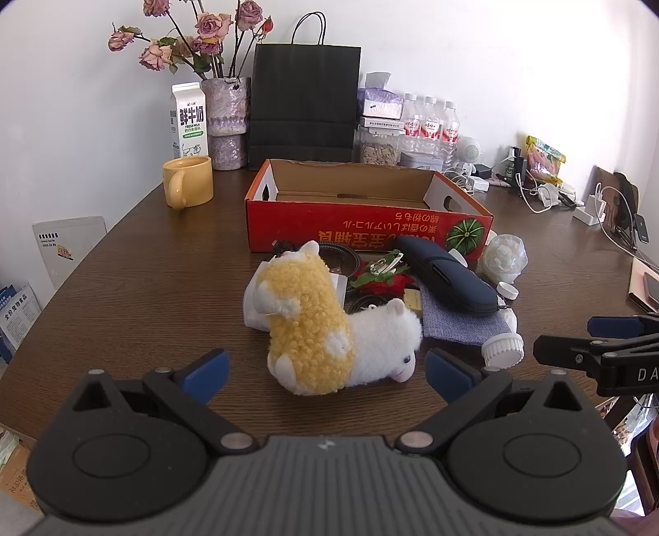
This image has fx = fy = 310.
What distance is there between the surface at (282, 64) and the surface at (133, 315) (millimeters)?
634 mm
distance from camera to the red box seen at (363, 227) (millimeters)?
375 mm
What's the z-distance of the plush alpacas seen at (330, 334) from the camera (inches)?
7.8 in
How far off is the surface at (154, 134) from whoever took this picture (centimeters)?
73.0 cm
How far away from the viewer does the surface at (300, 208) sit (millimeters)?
355 mm
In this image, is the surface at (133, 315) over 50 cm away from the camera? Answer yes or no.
no
